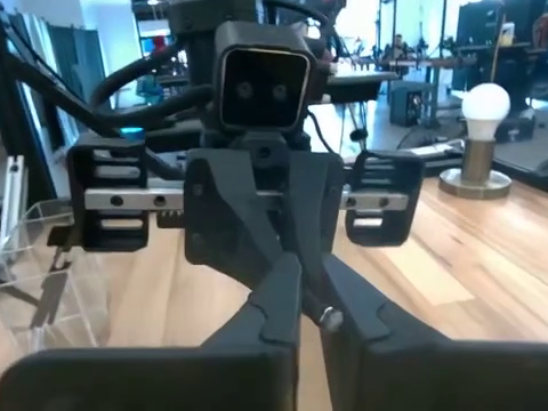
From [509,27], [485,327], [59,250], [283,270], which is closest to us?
[283,270]

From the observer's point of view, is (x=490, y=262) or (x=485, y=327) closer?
(x=485, y=327)

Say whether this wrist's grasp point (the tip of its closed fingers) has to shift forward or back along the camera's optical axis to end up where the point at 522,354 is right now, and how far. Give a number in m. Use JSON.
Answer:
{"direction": "back", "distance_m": 0.073}

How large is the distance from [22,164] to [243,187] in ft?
1.54

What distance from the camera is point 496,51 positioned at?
3.87m

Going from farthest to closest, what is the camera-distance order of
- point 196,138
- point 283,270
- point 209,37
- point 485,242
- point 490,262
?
point 196,138, point 485,242, point 490,262, point 209,37, point 283,270

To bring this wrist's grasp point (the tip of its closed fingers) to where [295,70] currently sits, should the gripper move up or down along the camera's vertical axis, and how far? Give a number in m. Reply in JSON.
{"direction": "up", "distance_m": 0.087}

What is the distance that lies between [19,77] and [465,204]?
61.1 cm

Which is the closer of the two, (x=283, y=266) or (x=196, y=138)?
(x=283, y=266)

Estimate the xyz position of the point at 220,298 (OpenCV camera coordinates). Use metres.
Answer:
(-0.051, 0.089, 0.352)

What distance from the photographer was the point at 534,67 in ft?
12.96

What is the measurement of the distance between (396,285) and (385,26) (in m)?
5.05

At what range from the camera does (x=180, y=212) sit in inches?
7.28

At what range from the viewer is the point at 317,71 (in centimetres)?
18.9

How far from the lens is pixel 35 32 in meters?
4.06

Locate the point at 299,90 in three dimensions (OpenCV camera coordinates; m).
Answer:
(0.013, -0.059, 0.192)

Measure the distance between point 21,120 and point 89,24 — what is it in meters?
4.89

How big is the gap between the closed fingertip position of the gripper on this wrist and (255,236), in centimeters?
3.7

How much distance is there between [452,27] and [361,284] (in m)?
5.19

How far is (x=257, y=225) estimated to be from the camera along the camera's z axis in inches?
5.77

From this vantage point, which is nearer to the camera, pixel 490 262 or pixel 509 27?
pixel 490 262

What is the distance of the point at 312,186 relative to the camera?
170 millimetres

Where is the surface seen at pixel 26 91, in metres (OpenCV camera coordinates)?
(-0.324, -0.149, 0.481)

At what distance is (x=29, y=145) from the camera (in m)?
0.50

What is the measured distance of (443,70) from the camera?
14.919ft

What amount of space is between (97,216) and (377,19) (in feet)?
17.16

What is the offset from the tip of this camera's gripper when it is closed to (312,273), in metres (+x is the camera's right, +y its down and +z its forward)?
(0.000, -0.001, -0.008)
